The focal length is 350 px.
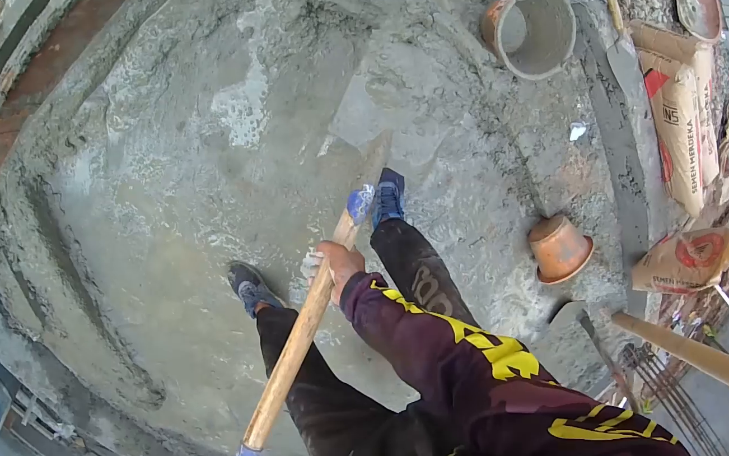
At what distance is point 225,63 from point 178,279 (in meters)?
0.730

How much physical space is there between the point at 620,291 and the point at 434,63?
1494 millimetres

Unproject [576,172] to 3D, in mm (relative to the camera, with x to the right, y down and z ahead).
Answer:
(758, -182, 1046)

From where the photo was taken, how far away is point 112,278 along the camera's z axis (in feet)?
3.228

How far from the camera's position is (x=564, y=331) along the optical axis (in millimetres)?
1562

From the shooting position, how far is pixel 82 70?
0.619 metres

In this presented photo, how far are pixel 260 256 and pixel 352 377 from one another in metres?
0.767

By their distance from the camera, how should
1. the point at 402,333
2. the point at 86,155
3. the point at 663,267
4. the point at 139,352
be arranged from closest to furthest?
the point at 402,333 < the point at 86,155 < the point at 663,267 < the point at 139,352

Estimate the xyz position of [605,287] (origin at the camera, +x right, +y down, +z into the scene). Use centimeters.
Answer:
(119.1, 31.5, 138.3)

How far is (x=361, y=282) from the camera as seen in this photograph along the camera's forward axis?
1.576 ft

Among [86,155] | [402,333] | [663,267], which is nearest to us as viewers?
[402,333]

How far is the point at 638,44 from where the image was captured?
73.8cm

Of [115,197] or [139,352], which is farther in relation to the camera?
[139,352]

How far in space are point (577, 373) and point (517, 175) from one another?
160.7 cm

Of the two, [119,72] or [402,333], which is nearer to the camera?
[402,333]

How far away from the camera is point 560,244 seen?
3.341ft

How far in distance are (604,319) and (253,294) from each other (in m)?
1.811

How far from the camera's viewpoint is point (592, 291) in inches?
55.61

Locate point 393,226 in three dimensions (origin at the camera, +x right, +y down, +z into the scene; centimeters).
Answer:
(7.6, -0.4, 89.5)

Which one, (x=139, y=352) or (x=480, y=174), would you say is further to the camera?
(x=139, y=352)

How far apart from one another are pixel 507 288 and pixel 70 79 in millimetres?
1663

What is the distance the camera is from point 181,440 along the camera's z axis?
4.555ft

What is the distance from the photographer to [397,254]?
0.803m
